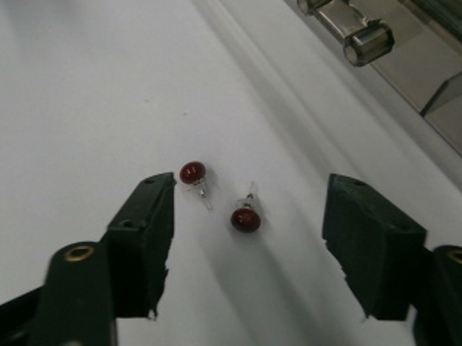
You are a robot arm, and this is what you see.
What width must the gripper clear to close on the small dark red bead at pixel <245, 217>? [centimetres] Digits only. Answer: 1.1
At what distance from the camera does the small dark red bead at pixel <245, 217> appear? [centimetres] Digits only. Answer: 11.9
